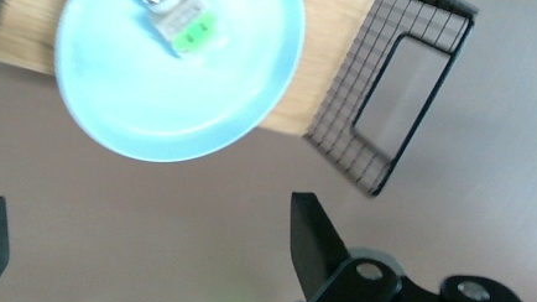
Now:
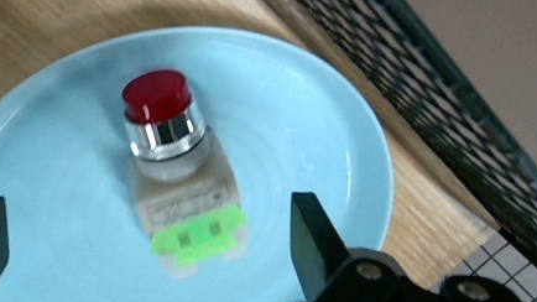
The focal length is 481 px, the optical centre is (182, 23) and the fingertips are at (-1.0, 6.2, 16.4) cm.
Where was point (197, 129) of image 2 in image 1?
out of view
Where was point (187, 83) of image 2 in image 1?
out of view
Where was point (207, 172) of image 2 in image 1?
out of view
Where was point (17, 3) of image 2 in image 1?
out of view
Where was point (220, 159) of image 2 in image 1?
out of view
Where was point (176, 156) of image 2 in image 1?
out of view
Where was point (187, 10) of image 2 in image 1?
out of view
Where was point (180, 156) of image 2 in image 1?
out of view
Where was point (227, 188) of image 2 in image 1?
[200, 3]
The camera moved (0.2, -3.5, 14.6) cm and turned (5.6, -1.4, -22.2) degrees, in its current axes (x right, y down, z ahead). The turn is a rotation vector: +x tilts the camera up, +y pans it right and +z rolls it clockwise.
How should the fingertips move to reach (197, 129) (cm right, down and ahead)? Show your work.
In image 1: out of view, so can't triangulate
Estimated depth ≈ 16.8 cm
Right of the camera = (x - centre x) × depth / focal length = (197 - 182) × 16.8 / 481 = 0.5 cm
Down from the camera = (y - centre y) × depth / focal length = (129 - 23) × 16.8 / 481 = 3.7 cm
From the fingertips = (right, down, depth) - fingertips = (0.5, 3.7, 16.8) - (-1.0, 6.2, 16.4) = (1.5, -2.5, 0.4) cm
Is that point where the fingertips would close? no
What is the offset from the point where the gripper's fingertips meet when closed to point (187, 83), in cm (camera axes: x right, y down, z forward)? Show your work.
In image 1: out of view, so can't triangulate
Estimated depth ≈ 16.9 cm
Right of the camera = (x - centre x) × depth / focal length = (187 - 182) × 16.9 / 481 = 0.2 cm
Down from the camera = (y - centre y) × depth / focal length = (83 - 23) × 16.9 / 481 = 2.1 cm
From the fingertips = (right, down, depth) - fingertips = (0.2, 2.1, 16.9) - (-1.0, 6.2, 16.4) = (1.2, -4.1, 0.5) cm
Is that point where the fingertips would close? no
